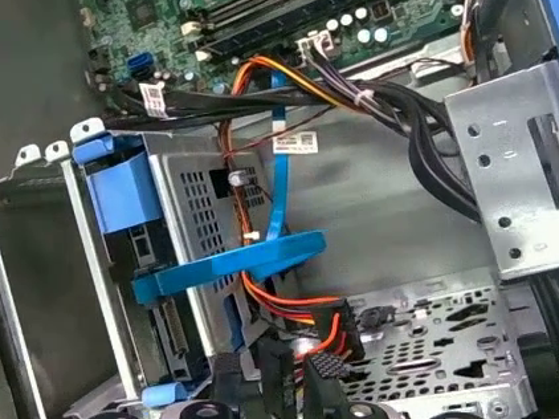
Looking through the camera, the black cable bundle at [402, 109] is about 10.0 inches away.
